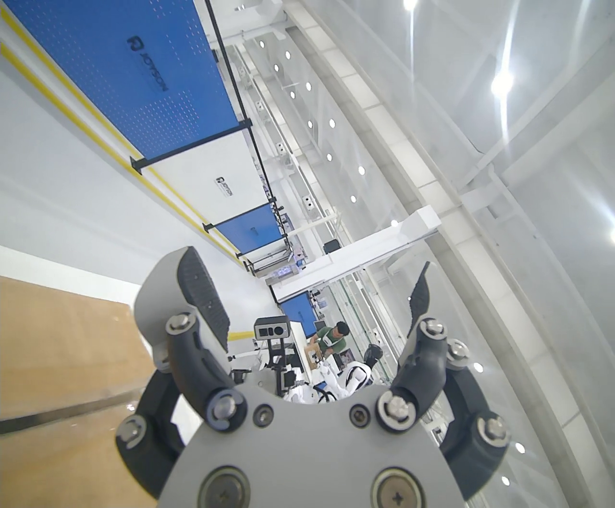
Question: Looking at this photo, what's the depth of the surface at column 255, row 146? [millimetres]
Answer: Approx. 2444 mm

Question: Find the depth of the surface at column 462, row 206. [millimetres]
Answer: Approx. 6604 mm

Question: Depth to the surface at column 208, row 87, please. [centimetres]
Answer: Approx. 175.9 cm

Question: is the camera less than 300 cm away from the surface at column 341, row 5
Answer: No

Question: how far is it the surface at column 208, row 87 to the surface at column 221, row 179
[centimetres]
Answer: Approx. 105.1 cm

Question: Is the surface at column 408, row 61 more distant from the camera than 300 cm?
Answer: Yes

